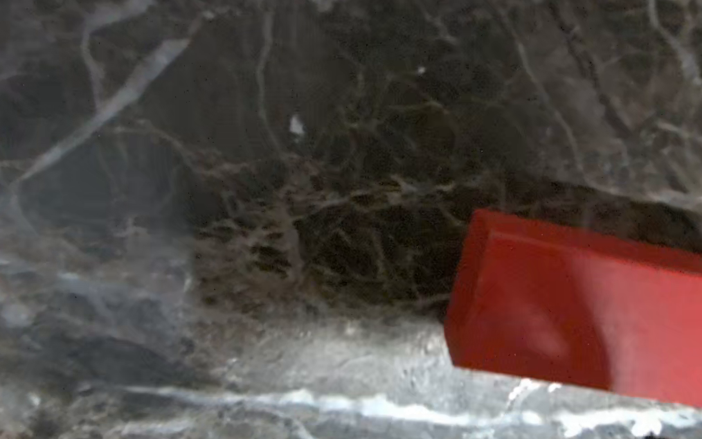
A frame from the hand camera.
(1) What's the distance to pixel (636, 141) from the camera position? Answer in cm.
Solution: 9.4 cm.
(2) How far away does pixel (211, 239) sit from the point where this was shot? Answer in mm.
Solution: 104 mm.
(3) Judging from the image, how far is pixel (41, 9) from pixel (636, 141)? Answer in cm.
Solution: 12.0 cm.
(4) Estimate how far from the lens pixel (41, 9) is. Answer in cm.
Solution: 9.1 cm.
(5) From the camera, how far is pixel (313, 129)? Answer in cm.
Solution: 9.6 cm.
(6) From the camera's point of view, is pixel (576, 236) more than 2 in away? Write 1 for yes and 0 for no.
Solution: 1
